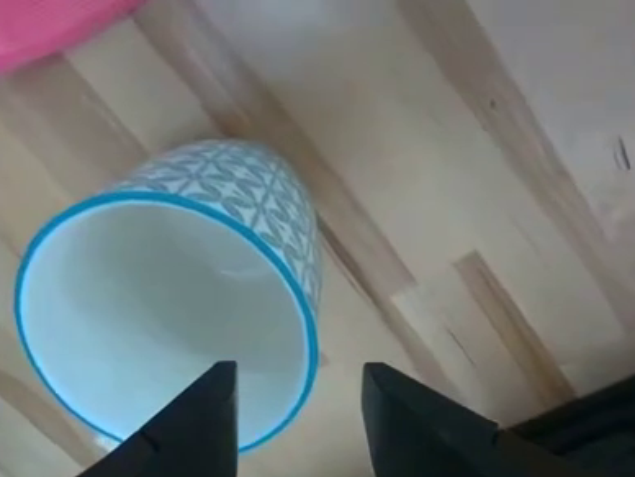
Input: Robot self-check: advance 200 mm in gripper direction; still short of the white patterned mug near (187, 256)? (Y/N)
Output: N.
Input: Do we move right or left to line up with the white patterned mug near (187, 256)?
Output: Left.
